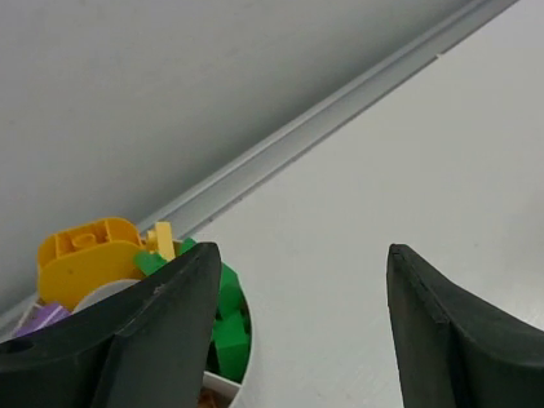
Is the camera closer to the back wall @ (162, 38) than to the metal rail @ (355, 96)? Reply YES or NO.
YES

The point at (92, 112) and the point at (281, 52): which is further from the camera?
the point at (281, 52)

Estimate the distance between the camera and the point at (470, 53). Give it in cm.
57.5 cm

Guess how far the point at (73, 380) is from the lens. Give it in cm.
7.0 cm

distance from camera to the point at (508, 345)? Give it in cm.
7.0 cm

Please compute the straight-line distance between the point at (257, 387) and the back wall @ (162, 38). Give it in cm.
28.1 cm

please estimate depth for the point at (495, 194)
Give it in cm.
45.8 cm

